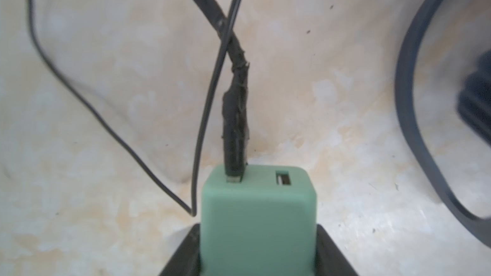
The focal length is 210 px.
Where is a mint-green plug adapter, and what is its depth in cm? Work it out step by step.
Position in the image: (258, 214)
Endpoints: (200, 226), (316, 226)
Size in the image = 316 - 200 = 116 px
Physical size ~ 3.9 cm
Distance = focal length * physical size / size in the image = 210 * 3.9 / 116 = 7.1 cm
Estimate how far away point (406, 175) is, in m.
0.116
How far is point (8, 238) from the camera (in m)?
0.170
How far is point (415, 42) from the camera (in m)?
0.104
